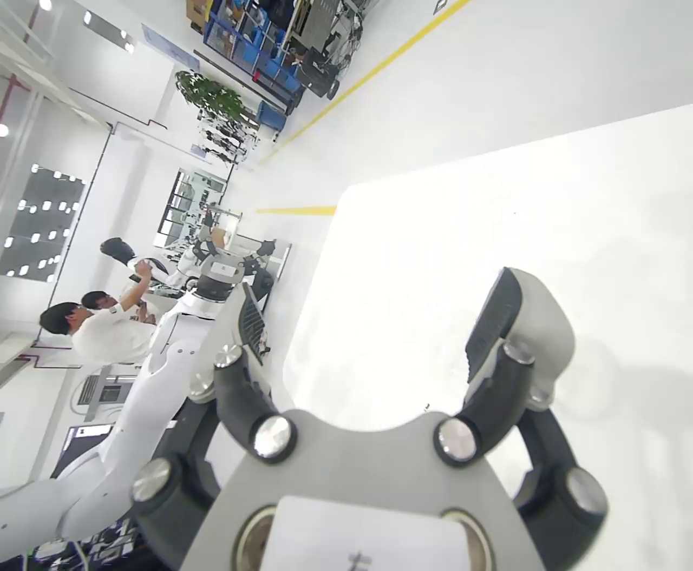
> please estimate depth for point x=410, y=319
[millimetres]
395 millimetres, roughly.
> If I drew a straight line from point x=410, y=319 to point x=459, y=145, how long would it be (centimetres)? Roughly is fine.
About 130 centimetres.
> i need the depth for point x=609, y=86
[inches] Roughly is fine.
The depth is 34 inches.
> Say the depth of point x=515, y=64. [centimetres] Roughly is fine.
It's roughly 121 centimetres from the lens.
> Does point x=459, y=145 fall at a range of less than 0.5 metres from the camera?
no
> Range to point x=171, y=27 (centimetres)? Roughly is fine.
Roughly 337 centimetres.
